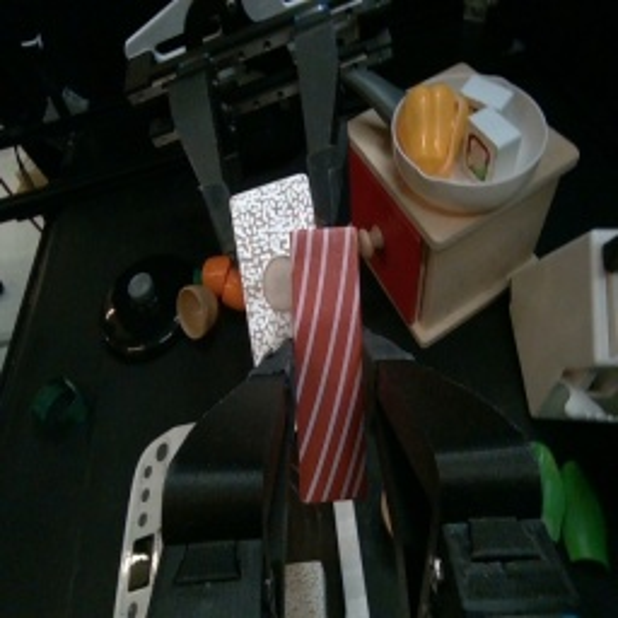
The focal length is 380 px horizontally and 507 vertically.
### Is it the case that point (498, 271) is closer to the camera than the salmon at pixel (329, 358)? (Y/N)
N

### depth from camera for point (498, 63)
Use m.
0.603 m

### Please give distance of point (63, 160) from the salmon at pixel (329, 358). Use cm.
65.3 cm

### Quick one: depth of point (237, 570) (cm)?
7.1 cm

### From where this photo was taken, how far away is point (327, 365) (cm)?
13.2 cm

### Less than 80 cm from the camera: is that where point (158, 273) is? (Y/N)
Y

